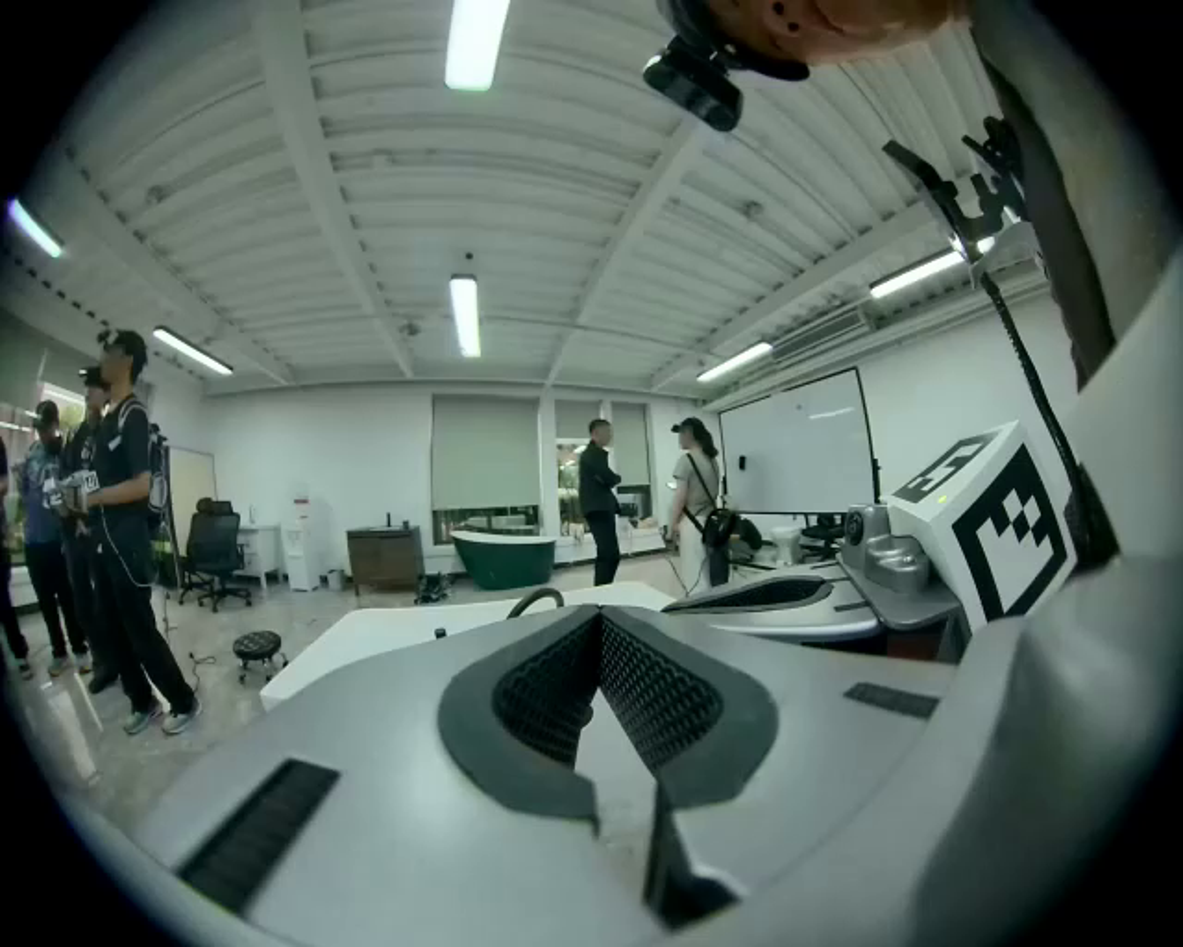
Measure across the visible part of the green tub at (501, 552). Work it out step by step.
Real size ≈ 107.0 cm
Edge pixels: (461, 558), (553, 565)
Size in pixels = √((553 - 461)² + (565 - 558)²) = 92 px
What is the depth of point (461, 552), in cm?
297.1
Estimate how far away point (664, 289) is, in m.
2.289
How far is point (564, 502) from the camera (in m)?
4.098
